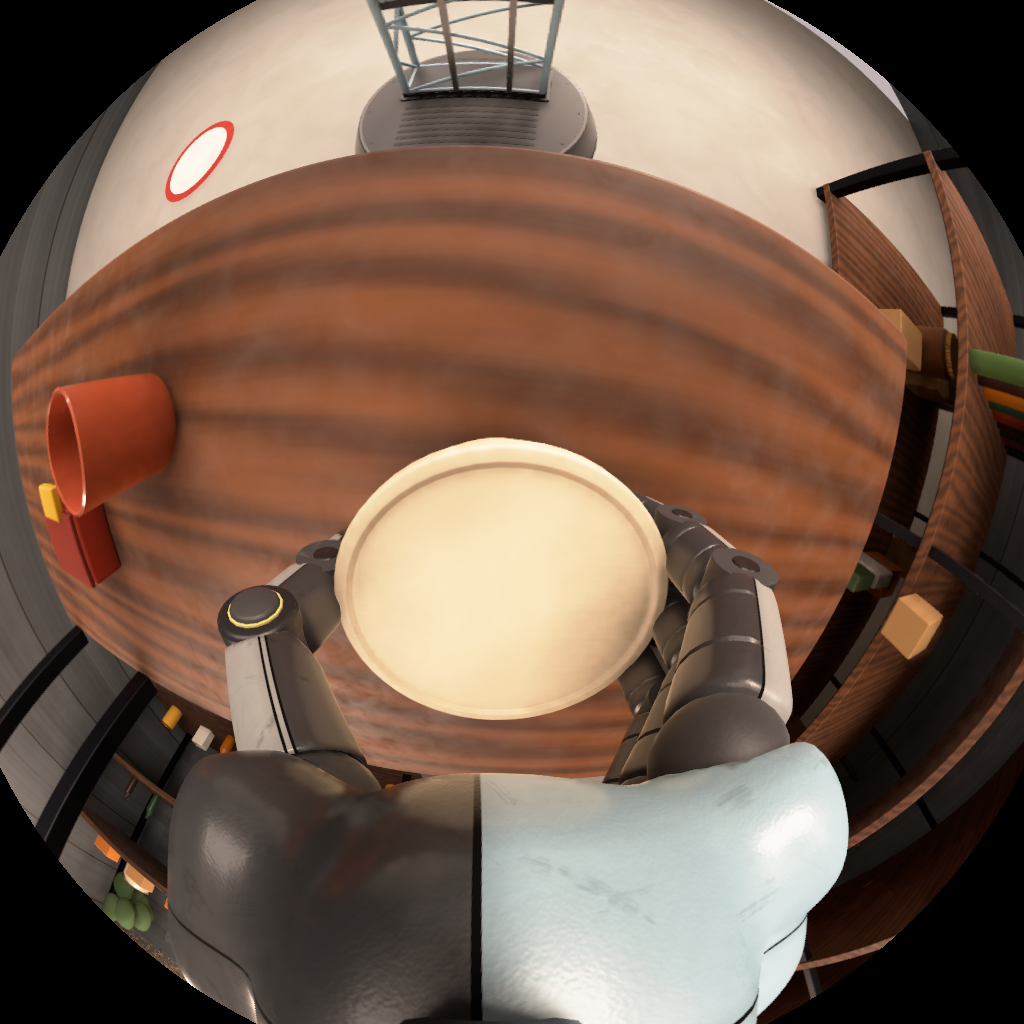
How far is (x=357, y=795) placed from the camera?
3.1 cm

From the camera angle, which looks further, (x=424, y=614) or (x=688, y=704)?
(x=424, y=614)

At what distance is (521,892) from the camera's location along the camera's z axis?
1.4 cm

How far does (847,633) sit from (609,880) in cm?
263.5

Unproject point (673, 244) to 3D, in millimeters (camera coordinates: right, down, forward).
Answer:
(96, -159, 146)

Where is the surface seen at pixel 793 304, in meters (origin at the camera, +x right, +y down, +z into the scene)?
(0.199, -0.147, 0.154)

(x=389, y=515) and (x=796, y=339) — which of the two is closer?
(x=389, y=515)

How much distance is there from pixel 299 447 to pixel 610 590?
19.5 centimetres

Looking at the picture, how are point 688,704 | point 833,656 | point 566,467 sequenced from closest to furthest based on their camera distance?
point 688,704
point 566,467
point 833,656

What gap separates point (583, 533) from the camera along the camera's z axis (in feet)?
0.354

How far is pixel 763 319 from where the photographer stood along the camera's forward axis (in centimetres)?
16.1

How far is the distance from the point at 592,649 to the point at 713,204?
0.890ft

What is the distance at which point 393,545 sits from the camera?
105mm

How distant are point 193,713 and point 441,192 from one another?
10.926ft

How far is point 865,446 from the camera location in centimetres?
19.3

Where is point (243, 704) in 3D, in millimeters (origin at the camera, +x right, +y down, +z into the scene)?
(-62, 44, 53)

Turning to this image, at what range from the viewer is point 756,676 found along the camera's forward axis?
4.3cm

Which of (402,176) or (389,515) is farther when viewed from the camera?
(402,176)

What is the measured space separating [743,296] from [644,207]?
8.4 cm

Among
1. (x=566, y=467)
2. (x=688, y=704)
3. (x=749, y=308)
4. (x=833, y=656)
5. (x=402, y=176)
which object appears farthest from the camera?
(x=833, y=656)

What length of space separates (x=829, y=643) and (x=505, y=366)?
8.023 ft

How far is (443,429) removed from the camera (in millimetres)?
187

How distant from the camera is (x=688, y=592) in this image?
0.097 metres
